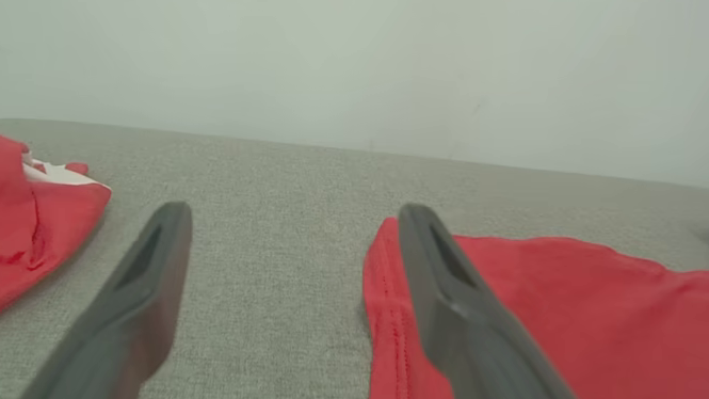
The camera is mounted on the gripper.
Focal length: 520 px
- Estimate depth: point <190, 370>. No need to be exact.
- 22 cm
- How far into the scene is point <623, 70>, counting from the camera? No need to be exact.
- 66 cm
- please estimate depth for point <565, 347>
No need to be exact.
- 27 cm
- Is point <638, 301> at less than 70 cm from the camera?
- Yes
